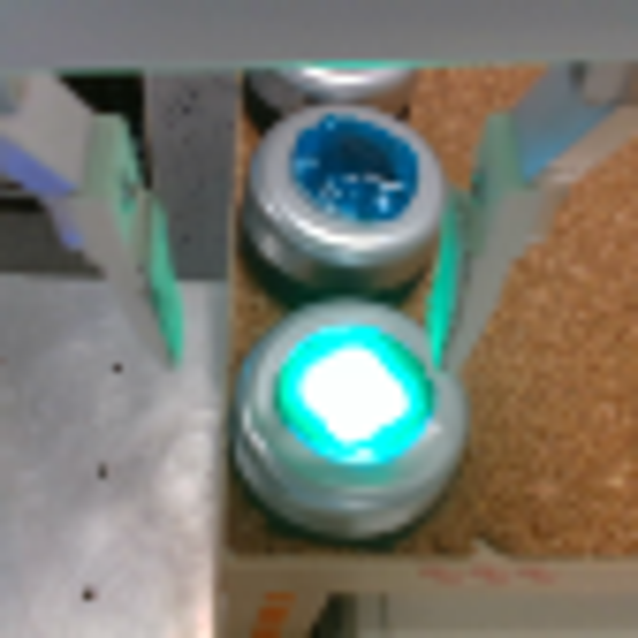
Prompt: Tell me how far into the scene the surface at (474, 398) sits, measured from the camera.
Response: Roughly 0.27 meters.

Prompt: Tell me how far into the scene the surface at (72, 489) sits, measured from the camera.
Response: Roughly 0.69 meters.

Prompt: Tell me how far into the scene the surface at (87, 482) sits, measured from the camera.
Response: Roughly 0.70 meters.

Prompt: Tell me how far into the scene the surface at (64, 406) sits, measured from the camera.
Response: Roughly 0.73 meters.

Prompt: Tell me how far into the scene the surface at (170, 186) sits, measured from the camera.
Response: Roughly 1.44 meters.

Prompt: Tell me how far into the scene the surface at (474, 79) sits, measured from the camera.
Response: Roughly 0.36 meters.

